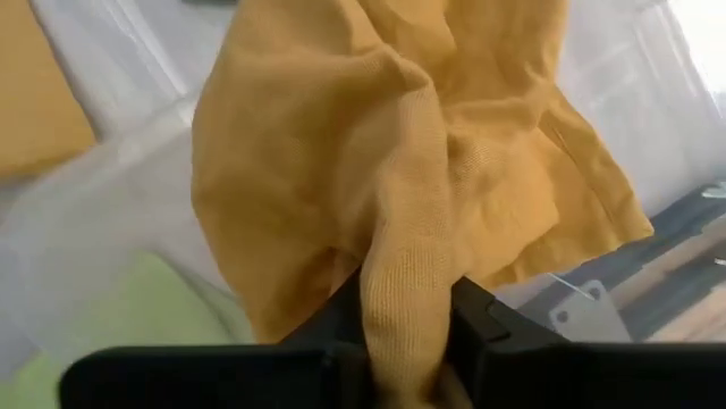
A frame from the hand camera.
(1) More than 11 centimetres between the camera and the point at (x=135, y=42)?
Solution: Yes
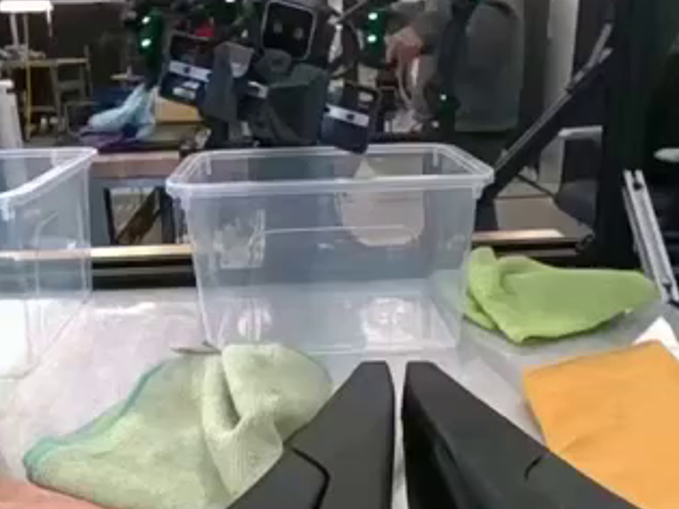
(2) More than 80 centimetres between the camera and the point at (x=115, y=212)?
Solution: Yes
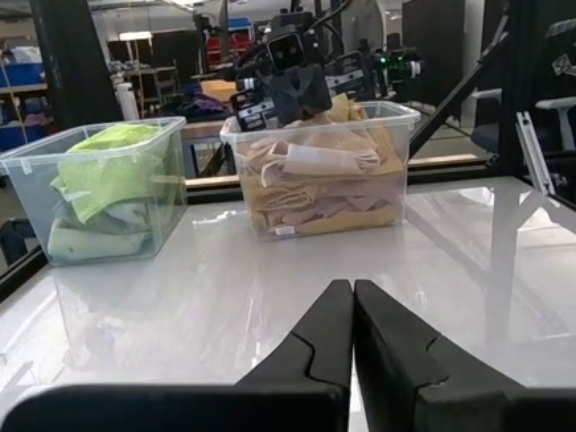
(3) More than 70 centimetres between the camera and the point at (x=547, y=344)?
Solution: No
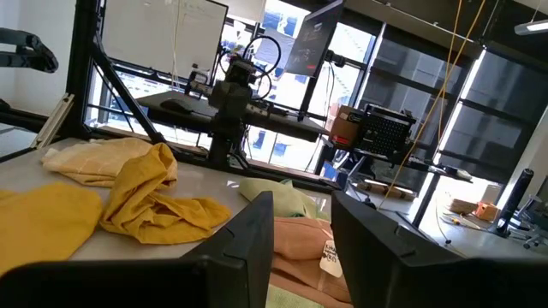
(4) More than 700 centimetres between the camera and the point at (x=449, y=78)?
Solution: No
